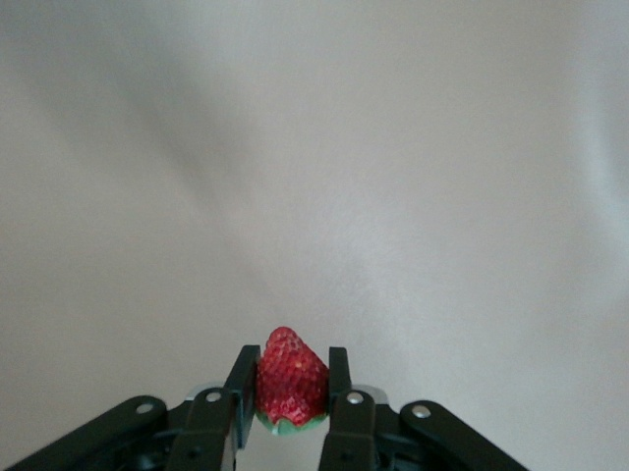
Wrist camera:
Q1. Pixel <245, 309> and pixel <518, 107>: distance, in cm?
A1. 28.8 cm

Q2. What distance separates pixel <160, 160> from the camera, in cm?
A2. 28.9 cm

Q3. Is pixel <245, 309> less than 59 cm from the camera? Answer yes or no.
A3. Yes

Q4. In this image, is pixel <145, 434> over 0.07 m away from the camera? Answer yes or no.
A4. Yes

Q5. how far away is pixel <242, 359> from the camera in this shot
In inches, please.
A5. 5.8 in

